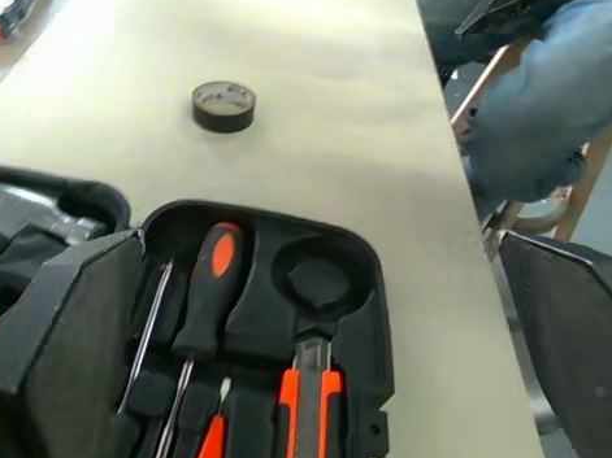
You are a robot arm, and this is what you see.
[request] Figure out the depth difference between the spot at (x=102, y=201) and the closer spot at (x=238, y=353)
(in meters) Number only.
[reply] 0.038
